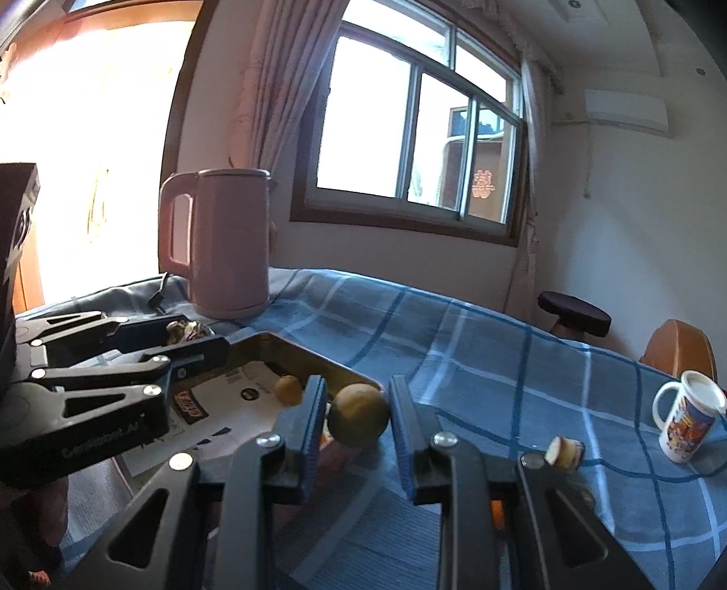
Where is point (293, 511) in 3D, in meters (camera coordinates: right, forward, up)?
(-0.043, 0.142, -0.134)

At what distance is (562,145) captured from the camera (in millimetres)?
1904

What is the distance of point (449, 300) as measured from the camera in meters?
0.44

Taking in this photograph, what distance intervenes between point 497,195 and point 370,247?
1362mm

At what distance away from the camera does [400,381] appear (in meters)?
0.11

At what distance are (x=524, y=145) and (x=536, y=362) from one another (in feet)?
7.62

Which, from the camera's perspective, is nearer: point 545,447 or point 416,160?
point 545,447

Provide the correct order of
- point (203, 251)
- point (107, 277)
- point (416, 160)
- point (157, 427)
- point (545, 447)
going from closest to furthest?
point (157, 427) < point (545, 447) < point (203, 251) < point (107, 277) < point (416, 160)

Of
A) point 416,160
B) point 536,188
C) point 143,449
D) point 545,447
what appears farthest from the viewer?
point 536,188

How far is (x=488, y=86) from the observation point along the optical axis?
1.72 metres

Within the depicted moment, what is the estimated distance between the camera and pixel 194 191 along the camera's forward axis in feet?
1.22

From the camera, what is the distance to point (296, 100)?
898 millimetres

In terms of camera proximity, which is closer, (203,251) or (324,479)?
(324,479)

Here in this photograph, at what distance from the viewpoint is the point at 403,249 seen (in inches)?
61.42

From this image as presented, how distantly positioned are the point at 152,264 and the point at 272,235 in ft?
1.72

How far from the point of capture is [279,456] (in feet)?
0.23

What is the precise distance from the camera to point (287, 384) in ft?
0.82

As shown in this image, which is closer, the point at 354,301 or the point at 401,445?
the point at 401,445

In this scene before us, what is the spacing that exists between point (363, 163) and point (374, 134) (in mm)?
173

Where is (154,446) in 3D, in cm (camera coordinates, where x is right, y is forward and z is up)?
(-16.4, 16.3, -11.7)

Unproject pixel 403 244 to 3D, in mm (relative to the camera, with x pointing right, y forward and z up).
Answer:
(215, 1546, 270)

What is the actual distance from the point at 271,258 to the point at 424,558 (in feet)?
3.97

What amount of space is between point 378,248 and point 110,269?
125.6 cm
